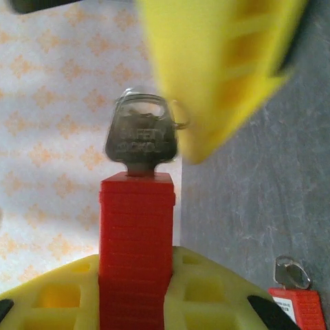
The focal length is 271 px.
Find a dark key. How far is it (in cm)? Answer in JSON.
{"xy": [141, 137], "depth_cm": 8.2}
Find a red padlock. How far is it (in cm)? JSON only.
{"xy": [137, 234], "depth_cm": 6.9}
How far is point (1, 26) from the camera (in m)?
0.661
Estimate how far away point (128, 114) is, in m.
0.083
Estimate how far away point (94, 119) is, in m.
0.660
